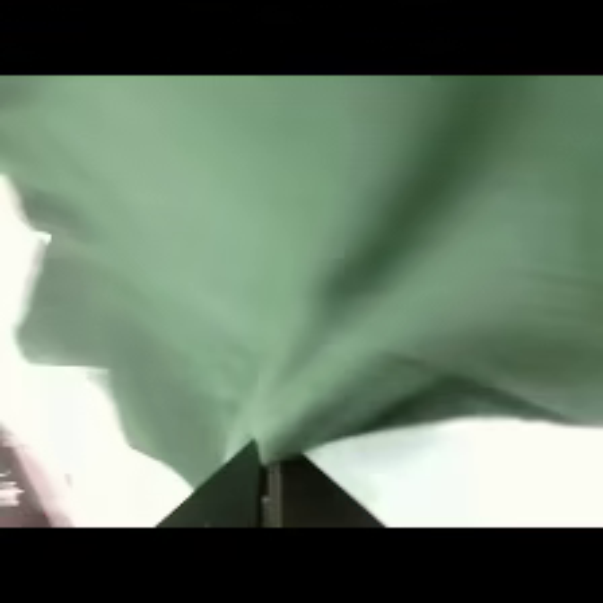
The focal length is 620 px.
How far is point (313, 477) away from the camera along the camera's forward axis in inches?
6.23

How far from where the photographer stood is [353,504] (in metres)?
0.14
